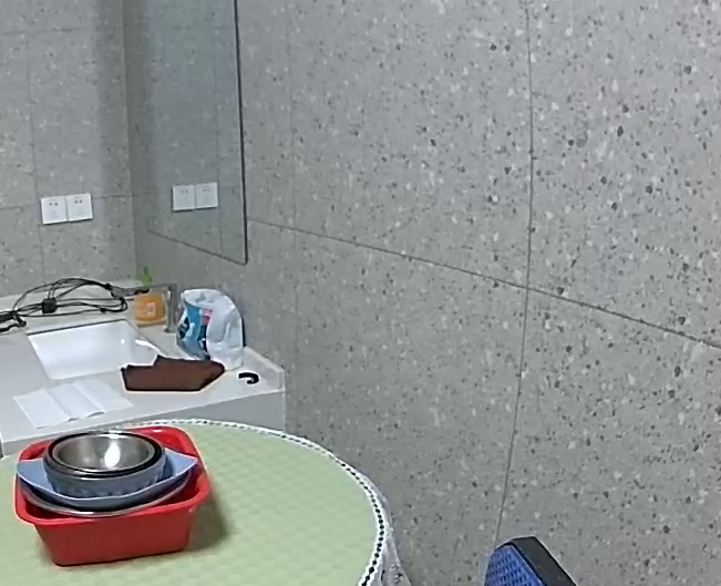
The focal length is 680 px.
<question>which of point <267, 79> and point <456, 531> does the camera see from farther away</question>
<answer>point <267, 79></answer>
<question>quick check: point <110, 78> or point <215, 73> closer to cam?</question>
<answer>point <215, 73></answer>
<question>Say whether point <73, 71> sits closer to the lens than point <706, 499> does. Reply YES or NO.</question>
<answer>NO.</answer>
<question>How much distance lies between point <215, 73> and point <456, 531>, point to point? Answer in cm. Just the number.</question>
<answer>110</answer>
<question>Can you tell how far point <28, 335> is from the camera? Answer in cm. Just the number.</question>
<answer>173</answer>
